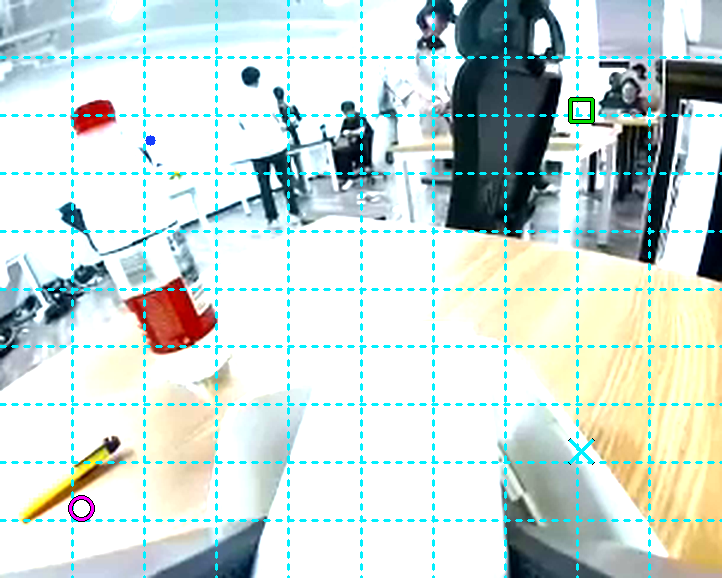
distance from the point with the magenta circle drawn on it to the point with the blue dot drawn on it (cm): 535
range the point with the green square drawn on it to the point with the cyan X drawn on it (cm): 498
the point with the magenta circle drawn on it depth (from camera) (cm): 18
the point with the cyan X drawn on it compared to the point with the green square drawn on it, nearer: point with the cyan X drawn on it
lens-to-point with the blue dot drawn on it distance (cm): 435
